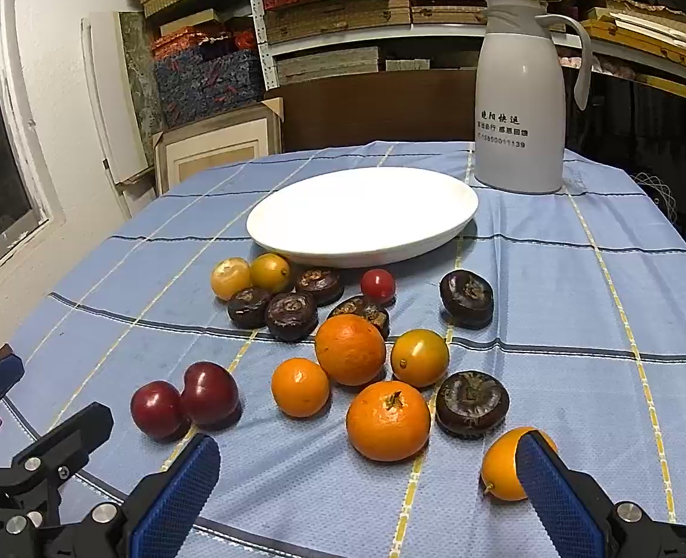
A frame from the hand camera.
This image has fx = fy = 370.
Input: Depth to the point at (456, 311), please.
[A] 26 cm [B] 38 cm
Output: A
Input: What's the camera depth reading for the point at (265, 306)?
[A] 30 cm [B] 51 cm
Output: A
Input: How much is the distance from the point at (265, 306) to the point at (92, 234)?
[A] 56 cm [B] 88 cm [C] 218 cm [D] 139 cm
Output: D
